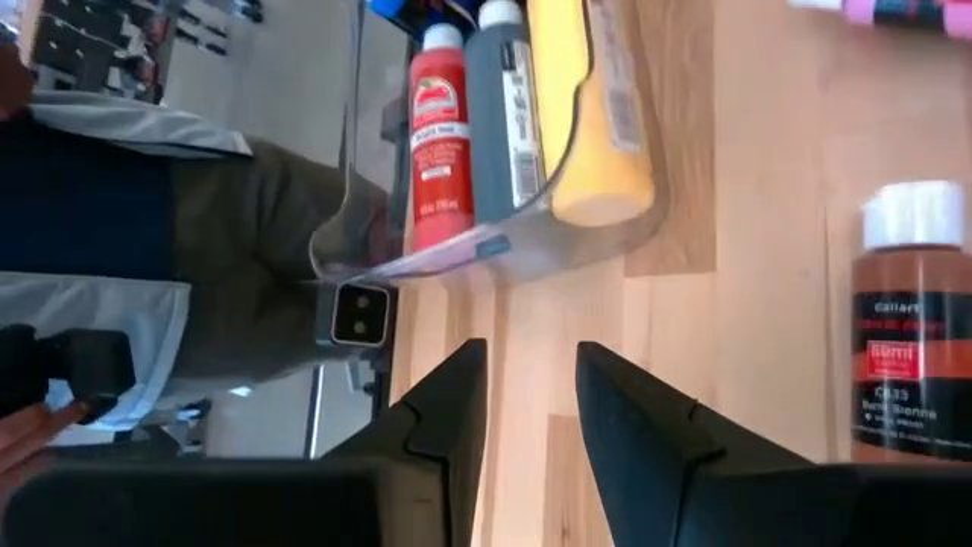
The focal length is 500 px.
If a tool sits on the right side of the white cap near <916, 210> in the camera's view and pushes it sideways, will the white cap near <916, 210> move away from the gripper?
a. yes b. no
b. no
After spinning the image half a turn, is the white cap near <916, 210> on the left-hand side?
a. no b. yes
b. yes
